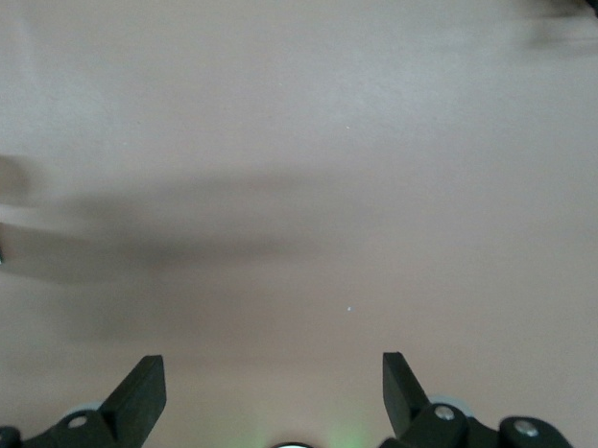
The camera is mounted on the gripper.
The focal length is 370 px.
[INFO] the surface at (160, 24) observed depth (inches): 21
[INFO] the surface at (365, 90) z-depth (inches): 21
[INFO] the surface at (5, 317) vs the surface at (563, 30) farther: surface at (5, 317)
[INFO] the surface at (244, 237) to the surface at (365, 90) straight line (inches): 11
